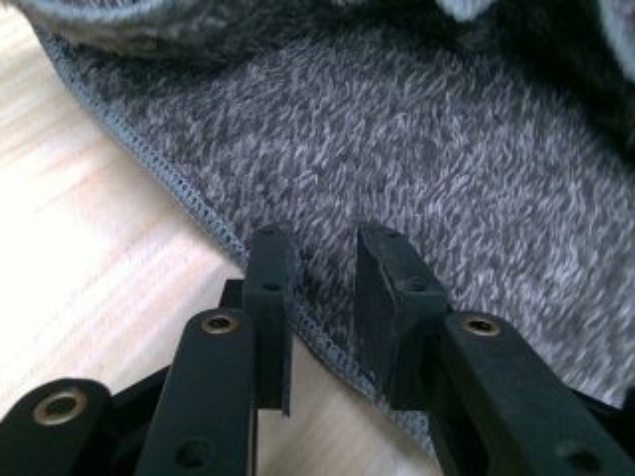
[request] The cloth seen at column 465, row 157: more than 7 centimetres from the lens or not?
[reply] Yes.
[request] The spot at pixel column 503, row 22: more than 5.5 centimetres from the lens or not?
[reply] Yes.
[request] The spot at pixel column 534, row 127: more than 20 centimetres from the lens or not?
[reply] No.
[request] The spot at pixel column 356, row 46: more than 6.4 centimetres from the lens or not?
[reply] Yes.
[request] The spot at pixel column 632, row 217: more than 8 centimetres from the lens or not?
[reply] Yes.
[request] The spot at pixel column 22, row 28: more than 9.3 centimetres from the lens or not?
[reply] Yes.
